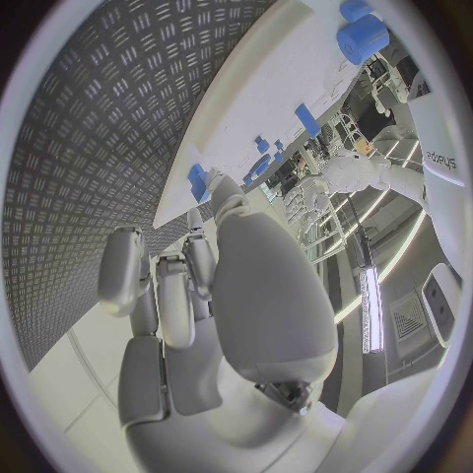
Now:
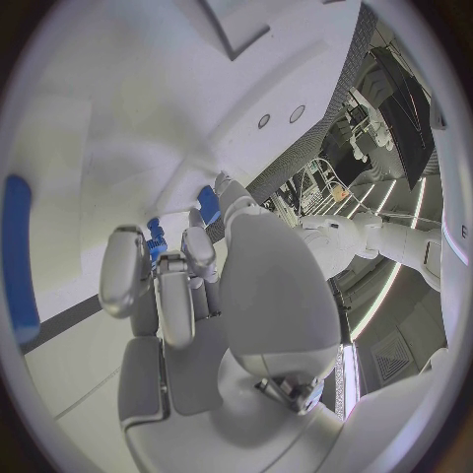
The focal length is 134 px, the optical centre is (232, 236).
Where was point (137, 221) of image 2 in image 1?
[277, 137]
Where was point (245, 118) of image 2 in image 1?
[320, 102]
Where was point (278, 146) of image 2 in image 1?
[323, 109]
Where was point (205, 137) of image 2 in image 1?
[309, 108]
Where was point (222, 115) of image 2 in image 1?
[316, 102]
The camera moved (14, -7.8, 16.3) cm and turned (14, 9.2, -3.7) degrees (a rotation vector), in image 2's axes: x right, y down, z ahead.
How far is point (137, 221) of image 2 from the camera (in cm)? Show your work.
Same point in image 1: (277, 137)
Lens distortion: too large to triangulate
Estimated depth ≈ 10.3 cm
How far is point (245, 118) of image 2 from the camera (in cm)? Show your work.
Same point in image 1: (320, 102)
Lens distortion: too large to triangulate
Estimated depth ≈ 8.5 cm
